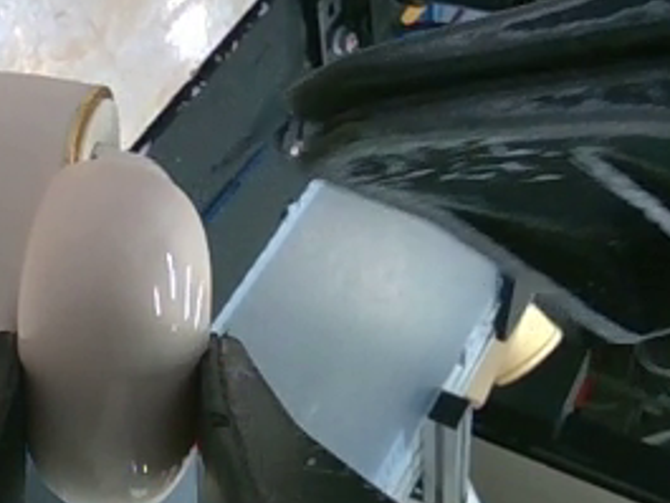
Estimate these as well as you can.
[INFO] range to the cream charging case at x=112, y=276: 11.9 centimeters
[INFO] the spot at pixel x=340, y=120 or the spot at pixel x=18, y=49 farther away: The spot at pixel x=18, y=49
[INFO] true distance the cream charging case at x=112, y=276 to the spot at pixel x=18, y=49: 22.0 centimeters
